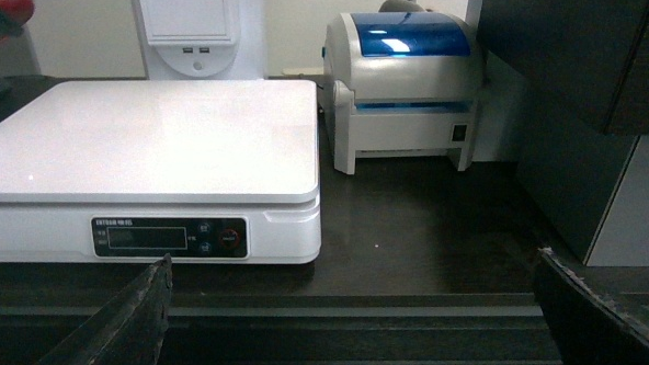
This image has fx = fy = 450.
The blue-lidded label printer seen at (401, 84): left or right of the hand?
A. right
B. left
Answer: A
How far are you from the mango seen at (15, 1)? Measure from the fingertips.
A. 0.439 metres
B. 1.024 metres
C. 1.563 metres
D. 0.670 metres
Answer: A
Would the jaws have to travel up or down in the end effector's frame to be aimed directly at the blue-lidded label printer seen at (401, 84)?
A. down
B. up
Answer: A
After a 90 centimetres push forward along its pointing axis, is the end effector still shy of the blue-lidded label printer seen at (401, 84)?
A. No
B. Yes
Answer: A
